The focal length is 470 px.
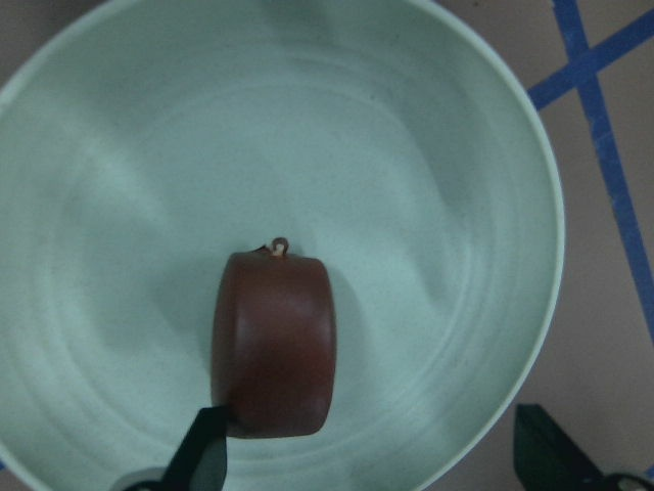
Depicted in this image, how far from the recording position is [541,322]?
0.596 feet

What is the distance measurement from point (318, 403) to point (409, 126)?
0.318 ft

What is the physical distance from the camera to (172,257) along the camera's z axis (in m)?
0.158

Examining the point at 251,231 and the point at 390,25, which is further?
the point at 251,231

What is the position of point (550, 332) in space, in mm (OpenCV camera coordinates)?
(102, 41, 220)

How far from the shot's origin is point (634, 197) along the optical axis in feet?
0.684

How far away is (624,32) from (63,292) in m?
0.224

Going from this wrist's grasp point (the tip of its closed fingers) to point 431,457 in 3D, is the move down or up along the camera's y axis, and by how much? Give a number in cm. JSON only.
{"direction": "down", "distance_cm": 2.9}

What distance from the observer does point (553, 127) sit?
187 millimetres

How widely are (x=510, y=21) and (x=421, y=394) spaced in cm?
14.8

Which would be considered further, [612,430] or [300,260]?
[612,430]

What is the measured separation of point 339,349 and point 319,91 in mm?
97

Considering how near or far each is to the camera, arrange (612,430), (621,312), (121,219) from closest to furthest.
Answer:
1. (121,219)
2. (621,312)
3. (612,430)

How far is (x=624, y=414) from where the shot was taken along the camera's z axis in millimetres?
252

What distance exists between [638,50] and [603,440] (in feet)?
0.644

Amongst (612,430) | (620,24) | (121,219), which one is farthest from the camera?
(612,430)

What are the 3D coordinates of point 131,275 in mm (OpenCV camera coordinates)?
(-66, 10, 156)

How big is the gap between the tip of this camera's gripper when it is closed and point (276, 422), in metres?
0.035

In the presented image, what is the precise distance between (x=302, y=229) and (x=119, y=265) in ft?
0.203

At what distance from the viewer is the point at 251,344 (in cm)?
13.2

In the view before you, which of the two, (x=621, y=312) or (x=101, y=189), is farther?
(x=621, y=312)

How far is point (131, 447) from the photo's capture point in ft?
0.550

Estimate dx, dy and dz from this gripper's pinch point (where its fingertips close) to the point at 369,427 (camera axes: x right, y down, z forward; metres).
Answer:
(0.004, 0.018, 0.038)

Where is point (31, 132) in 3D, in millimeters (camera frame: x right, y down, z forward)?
(-79, -30, 124)

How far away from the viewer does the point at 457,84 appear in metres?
0.153

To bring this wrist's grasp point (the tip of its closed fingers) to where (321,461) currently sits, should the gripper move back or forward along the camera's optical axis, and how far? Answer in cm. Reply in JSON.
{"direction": "forward", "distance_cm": 3.5}

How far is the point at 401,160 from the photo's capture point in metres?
0.169
